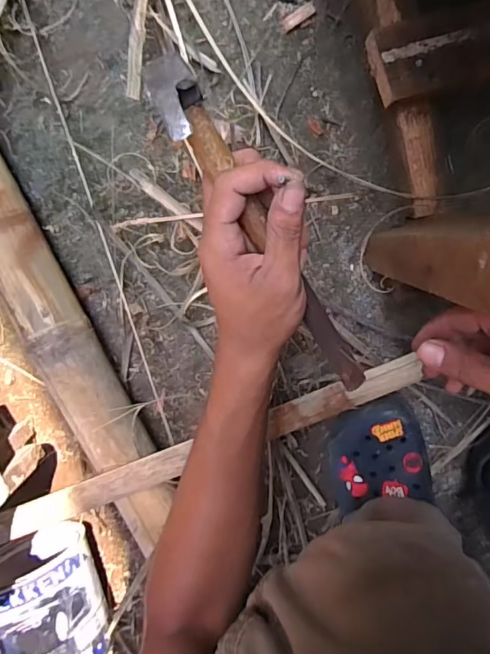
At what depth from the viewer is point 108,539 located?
61.6 cm

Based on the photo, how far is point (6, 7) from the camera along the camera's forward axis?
46.6 centimetres

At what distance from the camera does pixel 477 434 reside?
52.7 centimetres

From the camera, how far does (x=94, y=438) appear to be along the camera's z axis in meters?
0.498

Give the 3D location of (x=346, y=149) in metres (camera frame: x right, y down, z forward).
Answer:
(0.107, -0.184, 0.492)

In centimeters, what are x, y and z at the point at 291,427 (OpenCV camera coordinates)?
(4.8, 9.8, 48.8)

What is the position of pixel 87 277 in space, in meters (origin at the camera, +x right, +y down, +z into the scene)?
(-0.164, -0.053, 0.534)

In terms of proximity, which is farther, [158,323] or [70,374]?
[158,323]

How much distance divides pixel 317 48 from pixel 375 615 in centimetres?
48.4

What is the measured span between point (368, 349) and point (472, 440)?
15.6 centimetres

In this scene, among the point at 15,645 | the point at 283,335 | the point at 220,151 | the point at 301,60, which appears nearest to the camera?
the point at 220,151

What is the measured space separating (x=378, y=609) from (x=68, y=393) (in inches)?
15.15

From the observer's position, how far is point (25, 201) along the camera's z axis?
0.487 m

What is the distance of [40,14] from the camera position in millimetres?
480

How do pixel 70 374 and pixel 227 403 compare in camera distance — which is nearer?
pixel 227 403

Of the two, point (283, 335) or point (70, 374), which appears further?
point (70, 374)

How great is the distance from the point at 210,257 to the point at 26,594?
41.8 centimetres

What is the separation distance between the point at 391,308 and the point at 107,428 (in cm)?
31.3

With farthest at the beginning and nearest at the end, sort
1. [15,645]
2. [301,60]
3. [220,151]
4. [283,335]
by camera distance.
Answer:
[15,645] > [301,60] > [283,335] > [220,151]

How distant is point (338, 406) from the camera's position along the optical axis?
1.601ft

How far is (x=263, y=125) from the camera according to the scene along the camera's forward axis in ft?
1.562

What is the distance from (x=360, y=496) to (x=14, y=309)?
1.278 ft

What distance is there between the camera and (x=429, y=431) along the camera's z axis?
549 millimetres
